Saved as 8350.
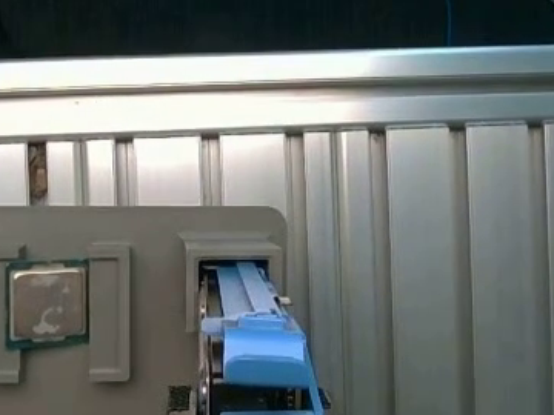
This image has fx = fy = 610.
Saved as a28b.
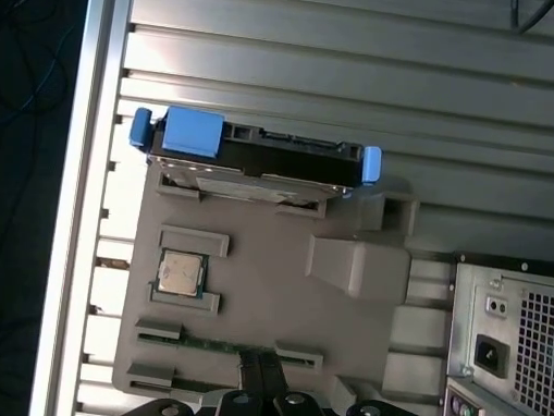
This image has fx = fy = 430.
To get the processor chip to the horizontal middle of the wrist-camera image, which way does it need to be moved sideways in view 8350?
right
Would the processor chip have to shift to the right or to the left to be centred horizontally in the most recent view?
right
